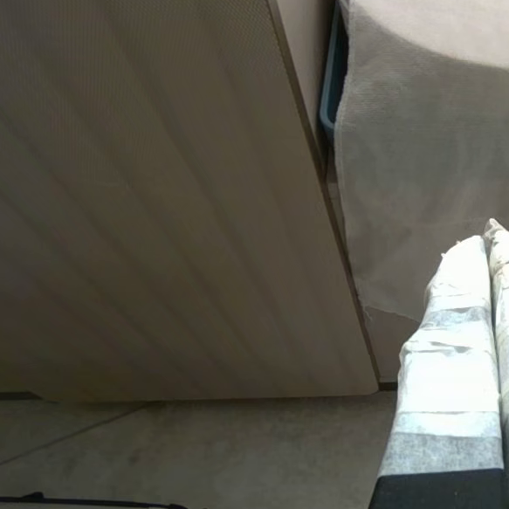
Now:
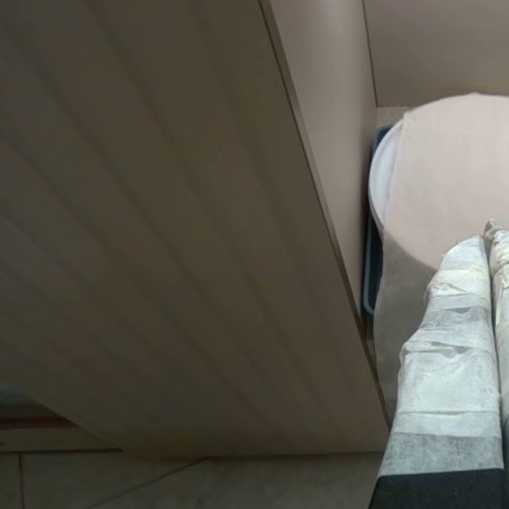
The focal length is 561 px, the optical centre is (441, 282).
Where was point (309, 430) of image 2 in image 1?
[265, 359]
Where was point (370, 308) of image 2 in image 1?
[330, 122]
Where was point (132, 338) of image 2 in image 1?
out of view
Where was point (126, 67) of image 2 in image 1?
out of view
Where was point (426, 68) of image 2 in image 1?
out of view
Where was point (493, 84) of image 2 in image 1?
out of view
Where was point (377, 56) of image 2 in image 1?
out of view
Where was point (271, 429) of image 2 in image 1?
[215, 357]
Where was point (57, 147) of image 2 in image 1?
out of view
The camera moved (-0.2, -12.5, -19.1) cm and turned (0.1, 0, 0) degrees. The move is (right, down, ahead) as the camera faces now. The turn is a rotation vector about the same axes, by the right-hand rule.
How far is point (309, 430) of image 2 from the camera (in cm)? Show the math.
In image 1: (265, 359)
Lens distortion: small
Without the rotation = (265, 359) rotated by (-0.1, 0, 0) degrees = (265, 360)
Shift in y = 360 − 430 = -70 px
Pixels from centre = 360 − 282 = 78 px
Depth = (focal length × move down − pixels from centre × move ahead) / shift = (561 × (-12.5) − 78 × (-19.1)) / (-70) = (-7012.5 − (-1489.8)) / (-70) = -5522.7 / (-70) = 78.9 cm
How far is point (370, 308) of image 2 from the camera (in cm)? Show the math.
In image 1: (330, 122)
Lens distortion: small
Without the rotation = (330, 122) rotated by (-0.1, 0, 0) degrees = (330, 123)
Shift in y = 123 − 308 = -185 px
Pixels from centre = 123 − 282 = -159 px
Depth = (focal length × move down − pixels from centre × move ahead) / shift = (561 × (-12.5) − (-159) × (-19.1)) / (-185) = (-7012.5 − 3036.9) / (-185) = -10049.4 / (-185) = 54.3 cm
